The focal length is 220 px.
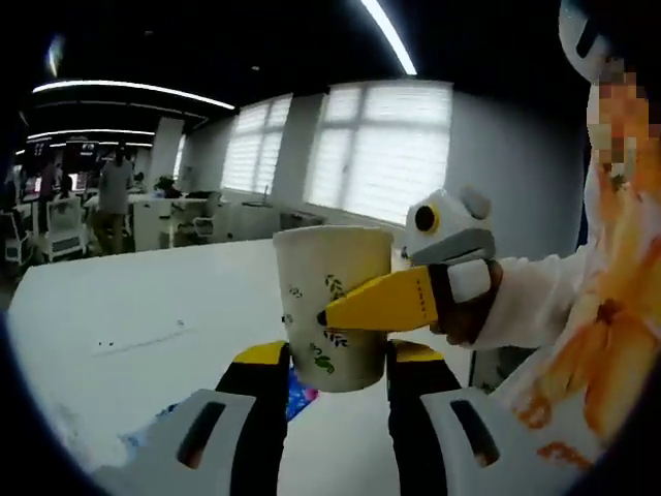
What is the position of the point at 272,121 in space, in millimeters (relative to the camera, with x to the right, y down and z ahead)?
(-1131, -2154, 3192)

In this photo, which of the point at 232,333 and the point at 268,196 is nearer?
the point at 232,333

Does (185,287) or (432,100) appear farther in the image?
(432,100)

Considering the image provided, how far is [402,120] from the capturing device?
2127 mm

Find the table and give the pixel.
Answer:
(134,320)

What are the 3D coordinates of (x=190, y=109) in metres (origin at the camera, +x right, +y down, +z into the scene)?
(-3.493, -3.265, 3.509)

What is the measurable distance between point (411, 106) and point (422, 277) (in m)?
2.666

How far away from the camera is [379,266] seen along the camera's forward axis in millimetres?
98

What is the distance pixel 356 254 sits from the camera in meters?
0.091

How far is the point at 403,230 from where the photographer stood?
2210mm

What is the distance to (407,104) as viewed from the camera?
2061 mm

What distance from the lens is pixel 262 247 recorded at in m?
1.128

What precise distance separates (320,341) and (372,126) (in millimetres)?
2714

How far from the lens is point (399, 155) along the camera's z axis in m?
2.204

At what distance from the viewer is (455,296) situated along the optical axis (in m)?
0.103

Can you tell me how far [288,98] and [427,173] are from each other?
258.9cm

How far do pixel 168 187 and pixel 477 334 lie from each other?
12.438ft

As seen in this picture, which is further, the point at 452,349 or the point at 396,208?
the point at 396,208
